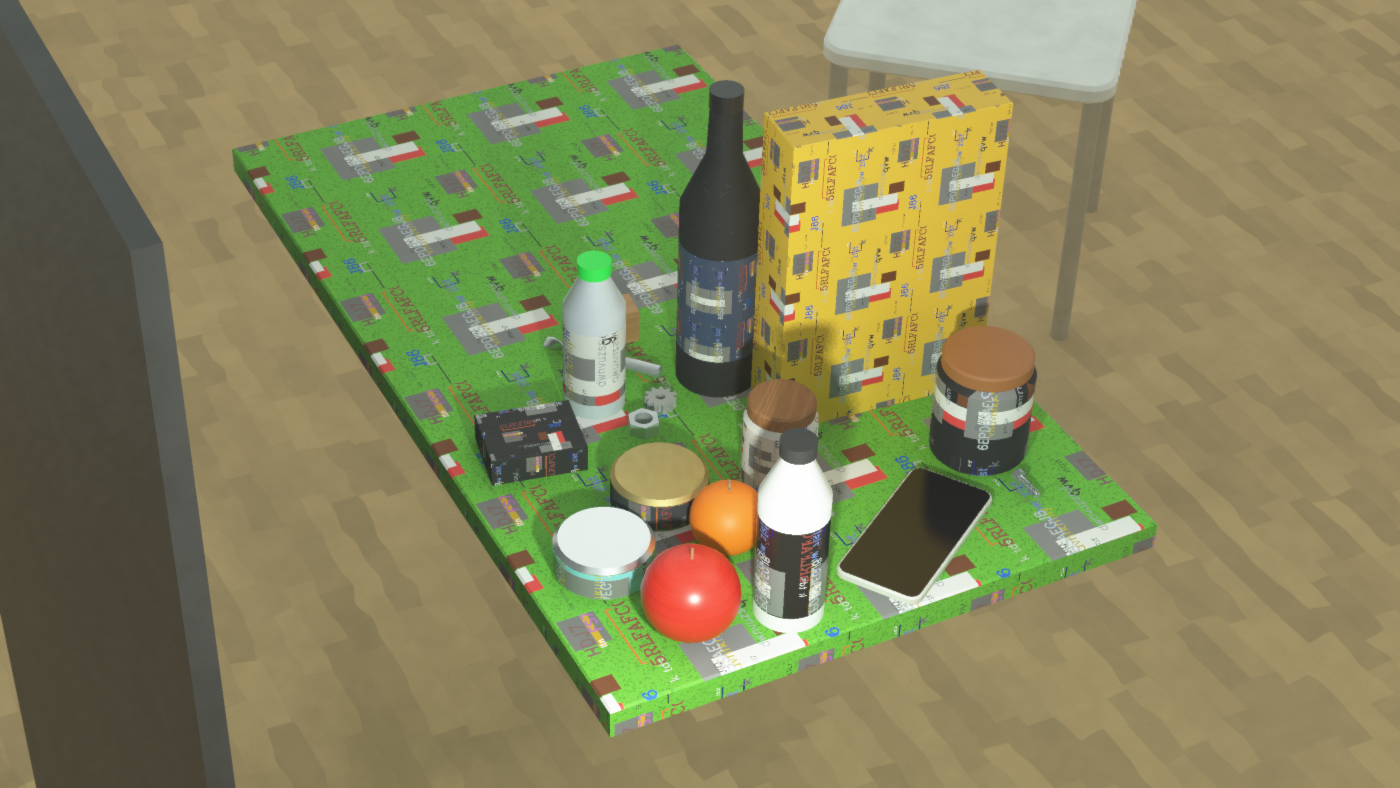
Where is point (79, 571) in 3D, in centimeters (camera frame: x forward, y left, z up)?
(202.4, 51.8, -14.8)

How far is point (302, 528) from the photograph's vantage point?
11.208ft

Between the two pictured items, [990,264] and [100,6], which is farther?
[100,6]

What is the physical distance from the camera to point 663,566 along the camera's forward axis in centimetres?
191.9

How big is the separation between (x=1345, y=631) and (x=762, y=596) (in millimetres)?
1591

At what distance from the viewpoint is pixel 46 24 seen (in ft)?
14.846

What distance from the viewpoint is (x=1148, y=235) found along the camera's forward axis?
4.057 m

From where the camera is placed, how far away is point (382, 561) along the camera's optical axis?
336.6 centimetres

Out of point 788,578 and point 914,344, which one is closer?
point 788,578

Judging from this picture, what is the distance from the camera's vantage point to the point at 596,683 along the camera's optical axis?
191.2 cm

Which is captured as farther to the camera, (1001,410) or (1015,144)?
(1015,144)

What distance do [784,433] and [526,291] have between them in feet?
1.705

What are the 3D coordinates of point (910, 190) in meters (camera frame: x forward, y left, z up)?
(2.061, -0.179, 0.173)

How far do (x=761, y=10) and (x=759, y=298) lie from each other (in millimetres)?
2586

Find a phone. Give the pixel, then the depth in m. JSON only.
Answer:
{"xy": [914, 536], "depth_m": 2.048}

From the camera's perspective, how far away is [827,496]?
6.231ft

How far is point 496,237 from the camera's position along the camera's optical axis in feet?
7.881

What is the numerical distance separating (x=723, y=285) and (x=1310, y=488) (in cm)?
167.5
